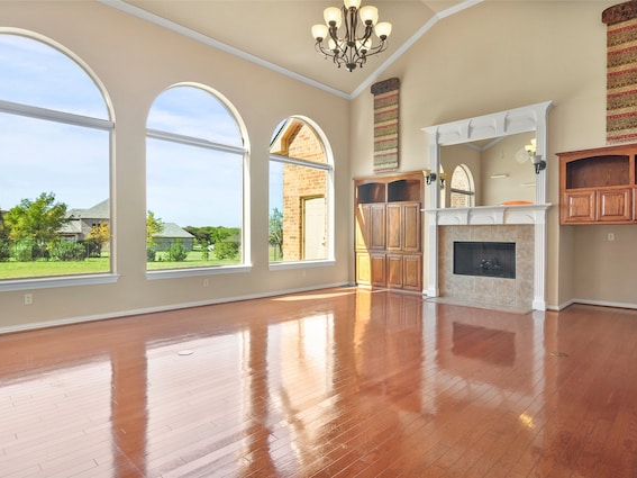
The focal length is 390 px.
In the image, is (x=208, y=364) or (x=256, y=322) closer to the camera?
(x=208, y=364)

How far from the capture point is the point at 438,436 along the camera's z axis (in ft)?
7.57

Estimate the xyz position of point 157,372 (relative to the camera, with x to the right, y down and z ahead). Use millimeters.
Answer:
(-1390, 1157, 3394)

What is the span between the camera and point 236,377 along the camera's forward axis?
3287 millimetres

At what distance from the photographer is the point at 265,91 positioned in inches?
285

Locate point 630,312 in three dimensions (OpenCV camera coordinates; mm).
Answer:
(4745, 1109, 5860)

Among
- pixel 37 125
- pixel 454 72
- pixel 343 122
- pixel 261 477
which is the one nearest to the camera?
pixel 261 477

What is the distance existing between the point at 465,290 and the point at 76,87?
679cm

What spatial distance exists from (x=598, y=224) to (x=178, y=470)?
639cm

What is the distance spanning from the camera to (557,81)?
6040mm

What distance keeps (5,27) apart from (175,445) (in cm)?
511

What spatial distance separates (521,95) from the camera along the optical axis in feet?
21.0

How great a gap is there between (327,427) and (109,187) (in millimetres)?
4625

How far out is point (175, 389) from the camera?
3035 mm

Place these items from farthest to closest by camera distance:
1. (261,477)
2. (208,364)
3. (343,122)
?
(343,122), (208,364), (261,477)

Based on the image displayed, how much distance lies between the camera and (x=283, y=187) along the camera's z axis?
7846mm

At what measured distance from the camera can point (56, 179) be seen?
5.06 metres

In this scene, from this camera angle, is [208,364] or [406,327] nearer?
[208,364]

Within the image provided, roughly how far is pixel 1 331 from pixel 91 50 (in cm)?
365

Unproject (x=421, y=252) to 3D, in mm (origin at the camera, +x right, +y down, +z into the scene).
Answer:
(2056, 267, 7720)

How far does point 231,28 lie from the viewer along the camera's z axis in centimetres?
625

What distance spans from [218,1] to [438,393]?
19.4 feet

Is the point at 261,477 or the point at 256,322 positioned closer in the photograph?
the point at 261,477
